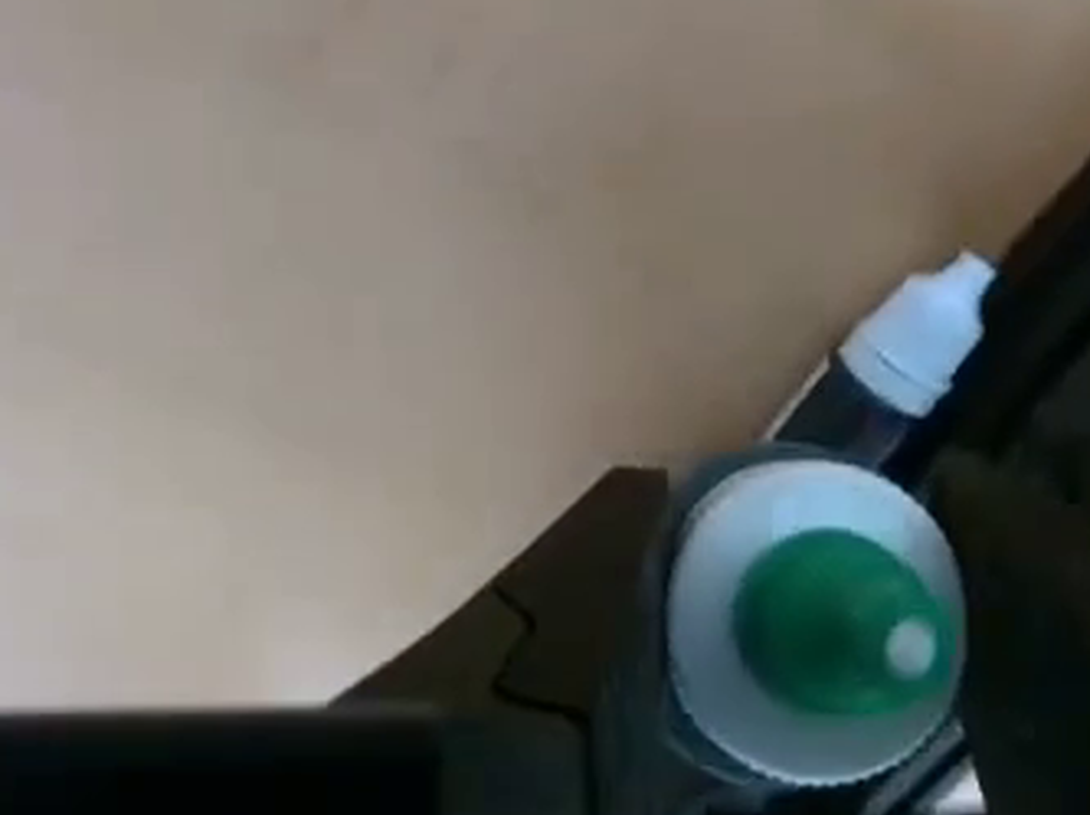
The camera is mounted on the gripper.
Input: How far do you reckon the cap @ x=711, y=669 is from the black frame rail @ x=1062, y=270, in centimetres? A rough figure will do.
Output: It's about 11 cm.
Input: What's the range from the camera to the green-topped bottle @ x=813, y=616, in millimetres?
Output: 81 mm from the camera.
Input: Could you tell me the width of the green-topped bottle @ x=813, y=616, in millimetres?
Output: 17 mm or so.
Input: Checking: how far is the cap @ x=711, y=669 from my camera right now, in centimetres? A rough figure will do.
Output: I'd say 8 cm.
